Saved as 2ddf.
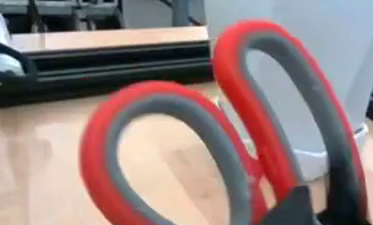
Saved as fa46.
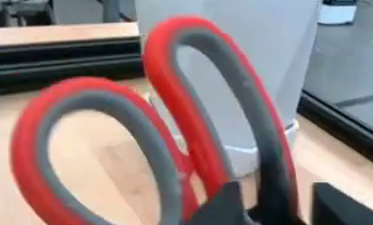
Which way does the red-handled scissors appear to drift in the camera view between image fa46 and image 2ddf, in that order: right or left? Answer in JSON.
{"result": "right"}
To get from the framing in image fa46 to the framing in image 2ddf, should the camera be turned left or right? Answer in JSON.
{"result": "left"}
